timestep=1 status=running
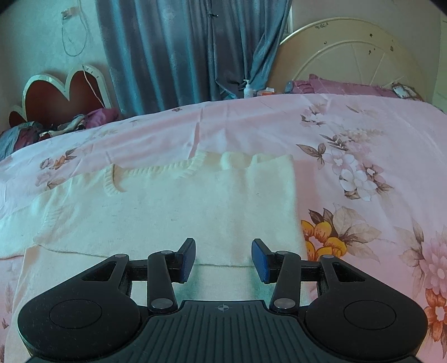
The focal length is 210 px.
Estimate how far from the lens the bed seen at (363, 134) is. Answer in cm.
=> Approx. 33.5 cm
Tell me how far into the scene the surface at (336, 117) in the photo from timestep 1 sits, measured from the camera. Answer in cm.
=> Approx. 38.7 cm
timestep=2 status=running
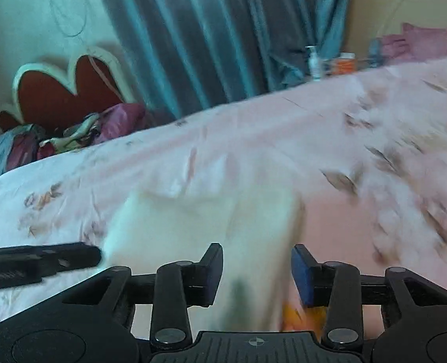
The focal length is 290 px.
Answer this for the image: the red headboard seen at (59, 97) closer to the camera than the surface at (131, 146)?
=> No
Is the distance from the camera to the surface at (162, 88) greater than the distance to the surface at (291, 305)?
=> Yes
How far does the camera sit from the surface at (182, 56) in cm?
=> Approx. 149.0 cm
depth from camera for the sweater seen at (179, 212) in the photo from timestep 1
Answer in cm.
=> Approx. 24.1 cm
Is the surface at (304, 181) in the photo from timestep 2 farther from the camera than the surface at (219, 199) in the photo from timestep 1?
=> Yes
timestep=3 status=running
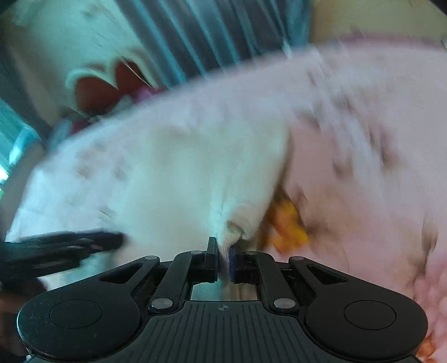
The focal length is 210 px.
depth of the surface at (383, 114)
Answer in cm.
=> Approx. 20.6 cm
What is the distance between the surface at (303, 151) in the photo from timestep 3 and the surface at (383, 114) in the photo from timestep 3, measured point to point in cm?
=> Approx. 13.6 cm
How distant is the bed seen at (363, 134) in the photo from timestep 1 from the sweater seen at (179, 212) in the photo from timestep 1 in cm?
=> Approx. 36.9 cm
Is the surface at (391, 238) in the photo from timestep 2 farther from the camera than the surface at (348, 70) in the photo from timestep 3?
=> No
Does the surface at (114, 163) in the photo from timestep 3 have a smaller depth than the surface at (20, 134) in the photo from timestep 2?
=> Yes
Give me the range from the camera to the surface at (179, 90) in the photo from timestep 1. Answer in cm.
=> Approx. 141.6 cm
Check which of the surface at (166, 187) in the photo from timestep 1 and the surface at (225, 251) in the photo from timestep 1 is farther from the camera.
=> The surface at (166, 187) in the photo from timestep 1
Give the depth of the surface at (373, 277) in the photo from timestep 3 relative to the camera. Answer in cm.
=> Approx. 12.5 cm
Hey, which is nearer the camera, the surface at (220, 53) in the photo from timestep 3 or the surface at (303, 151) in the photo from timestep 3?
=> The surface at (303, 151) in the photo from timestep 3
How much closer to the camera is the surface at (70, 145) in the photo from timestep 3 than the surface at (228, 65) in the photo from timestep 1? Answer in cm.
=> 59.6 cm
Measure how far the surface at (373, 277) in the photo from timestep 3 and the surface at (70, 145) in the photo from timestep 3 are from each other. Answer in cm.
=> Approx. 100.2 cm
